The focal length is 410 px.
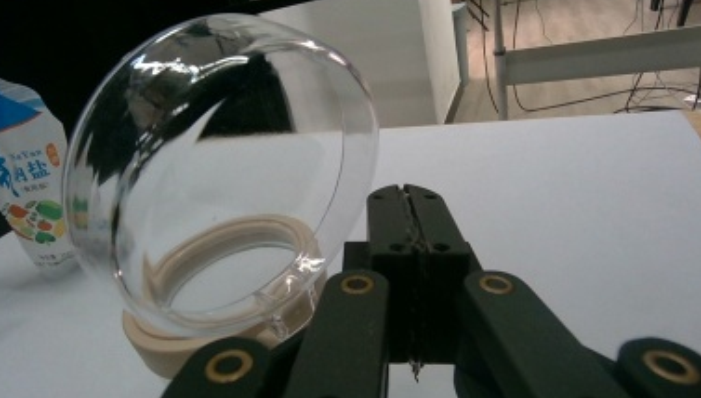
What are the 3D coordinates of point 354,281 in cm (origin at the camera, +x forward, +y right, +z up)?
(7.5, 0.1, -1.5)

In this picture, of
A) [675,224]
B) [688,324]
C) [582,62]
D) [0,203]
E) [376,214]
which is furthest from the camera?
[582,62]

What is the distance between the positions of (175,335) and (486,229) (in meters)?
0.223

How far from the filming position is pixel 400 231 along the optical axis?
89 millimetres

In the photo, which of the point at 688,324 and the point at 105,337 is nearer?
the point at 688,324

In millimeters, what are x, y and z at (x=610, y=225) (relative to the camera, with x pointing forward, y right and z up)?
(263, 175, -18)

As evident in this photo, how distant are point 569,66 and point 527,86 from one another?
2.302 ft

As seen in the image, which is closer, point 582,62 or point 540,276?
point 540,276

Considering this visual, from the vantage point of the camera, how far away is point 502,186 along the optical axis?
0.334 meters

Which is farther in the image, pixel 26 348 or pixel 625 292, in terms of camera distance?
pixel 26 348

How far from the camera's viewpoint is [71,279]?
37.2 centimetres

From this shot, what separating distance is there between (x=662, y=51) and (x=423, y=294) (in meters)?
1.800

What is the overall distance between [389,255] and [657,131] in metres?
0.387

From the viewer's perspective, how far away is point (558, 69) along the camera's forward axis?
1.536 m

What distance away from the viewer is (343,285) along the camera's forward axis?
0.073m

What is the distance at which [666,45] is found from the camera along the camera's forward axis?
1375mm

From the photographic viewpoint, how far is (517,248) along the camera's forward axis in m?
0.269

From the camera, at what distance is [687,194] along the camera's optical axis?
271 mm

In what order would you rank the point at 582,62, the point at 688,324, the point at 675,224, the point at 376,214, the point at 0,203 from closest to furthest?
1. the point at 376,214
2. the point at 688,324
3. the point at 675,224
4. the point at 0,203
5. the point at 582,62

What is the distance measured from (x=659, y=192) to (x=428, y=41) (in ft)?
4.983

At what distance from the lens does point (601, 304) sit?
21.6 centimetres

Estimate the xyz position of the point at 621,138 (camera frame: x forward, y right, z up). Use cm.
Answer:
(35.3, 24.6, 5.5)

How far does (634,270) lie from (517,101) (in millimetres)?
2041
